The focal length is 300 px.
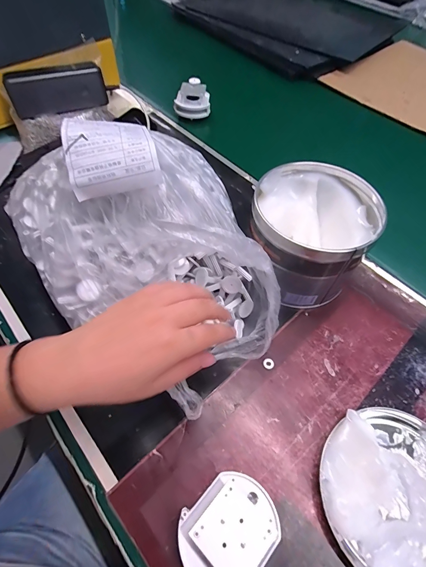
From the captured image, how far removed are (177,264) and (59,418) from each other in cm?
17.3

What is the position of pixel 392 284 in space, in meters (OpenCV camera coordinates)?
(0.222, 0.001, 0.376)

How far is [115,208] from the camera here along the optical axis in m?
0.261

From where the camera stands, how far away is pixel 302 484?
0.254 m

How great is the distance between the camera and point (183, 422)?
0.275 metres

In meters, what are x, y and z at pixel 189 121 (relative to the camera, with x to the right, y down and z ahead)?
(-0.044, -0.302, 0.565)

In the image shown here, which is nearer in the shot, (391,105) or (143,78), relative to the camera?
(391,105)

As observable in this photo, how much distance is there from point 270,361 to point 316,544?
14.4 cm

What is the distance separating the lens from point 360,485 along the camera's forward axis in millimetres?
237

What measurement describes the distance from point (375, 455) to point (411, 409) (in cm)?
8.0

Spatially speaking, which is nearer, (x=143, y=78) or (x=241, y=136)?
(x=241, y=136)

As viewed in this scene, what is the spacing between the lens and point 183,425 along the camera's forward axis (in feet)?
0.899

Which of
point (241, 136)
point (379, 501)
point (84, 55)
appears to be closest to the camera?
point (379, 501)

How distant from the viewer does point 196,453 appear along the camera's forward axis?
26.2cm

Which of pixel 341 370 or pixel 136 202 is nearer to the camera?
pixel 136 202

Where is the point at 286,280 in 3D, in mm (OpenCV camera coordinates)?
(85, -4, 349)

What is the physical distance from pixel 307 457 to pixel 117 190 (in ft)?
0.923

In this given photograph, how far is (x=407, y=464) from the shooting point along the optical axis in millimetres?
264

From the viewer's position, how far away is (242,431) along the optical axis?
0.274 m

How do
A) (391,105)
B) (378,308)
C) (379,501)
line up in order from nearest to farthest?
1. (379,501)
2. (378,308)
3. (391,105)

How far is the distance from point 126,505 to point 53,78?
1.683 ft

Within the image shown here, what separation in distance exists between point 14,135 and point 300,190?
473 mm

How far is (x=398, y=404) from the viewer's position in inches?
11.48
